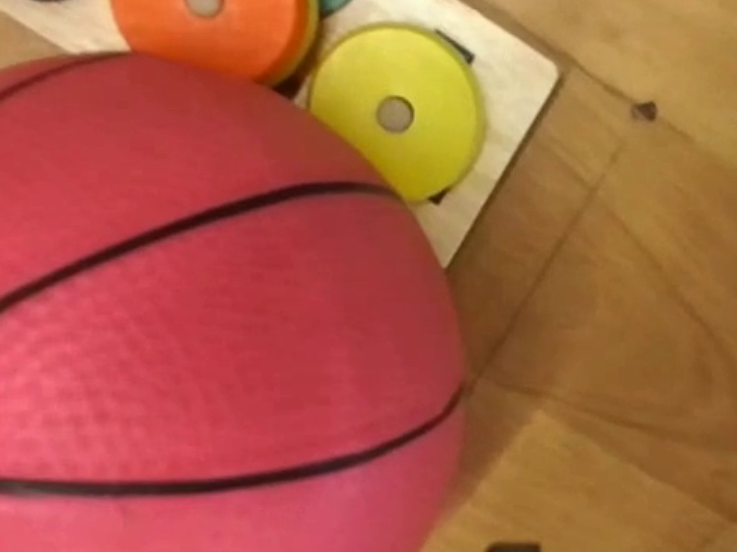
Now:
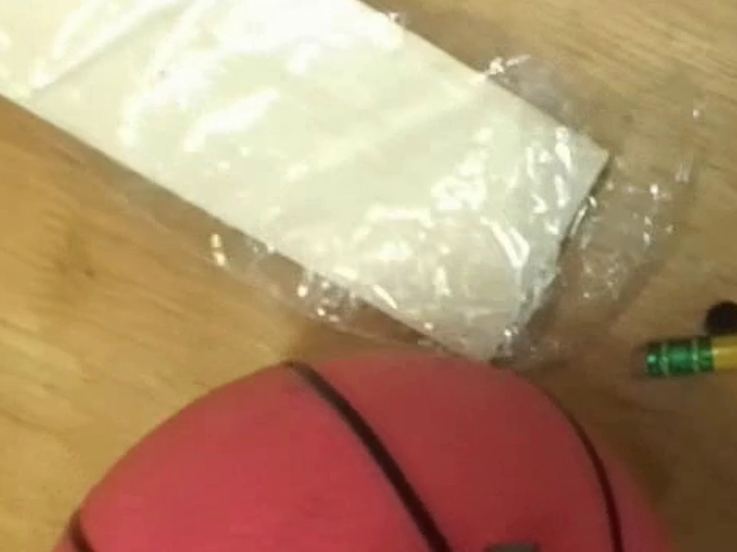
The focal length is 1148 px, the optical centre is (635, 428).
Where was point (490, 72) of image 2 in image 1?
out of view
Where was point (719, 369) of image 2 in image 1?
out of view
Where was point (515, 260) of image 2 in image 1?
out of view
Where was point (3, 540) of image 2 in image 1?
out of view
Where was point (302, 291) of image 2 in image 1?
out of view
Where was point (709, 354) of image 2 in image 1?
out of view
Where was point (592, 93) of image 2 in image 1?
out of view
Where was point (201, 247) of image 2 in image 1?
out of view
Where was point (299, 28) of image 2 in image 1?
out of view
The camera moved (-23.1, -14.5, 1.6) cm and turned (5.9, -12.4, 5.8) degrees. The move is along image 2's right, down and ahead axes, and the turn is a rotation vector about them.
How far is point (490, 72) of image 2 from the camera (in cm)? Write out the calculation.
In image 1: out of view, so can't triangulate
Depth: about 24.4 cm
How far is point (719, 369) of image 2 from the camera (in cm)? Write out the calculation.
In image 1: out of view, so can't triangulate
Depth: about 24.9 cm
